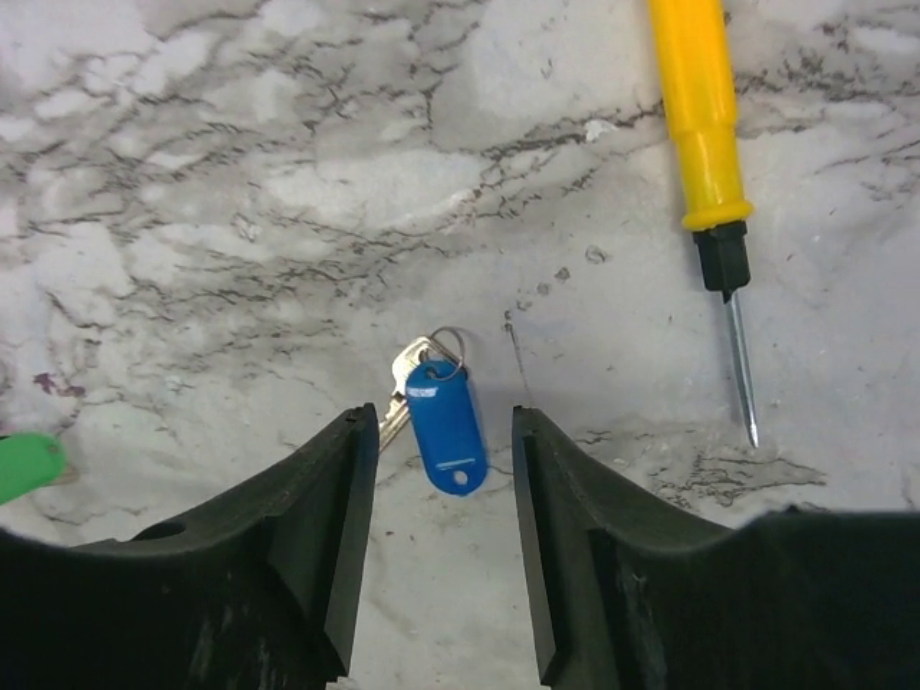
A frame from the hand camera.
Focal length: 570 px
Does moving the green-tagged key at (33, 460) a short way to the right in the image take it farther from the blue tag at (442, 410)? no
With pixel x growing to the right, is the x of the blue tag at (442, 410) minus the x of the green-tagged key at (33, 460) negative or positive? positive
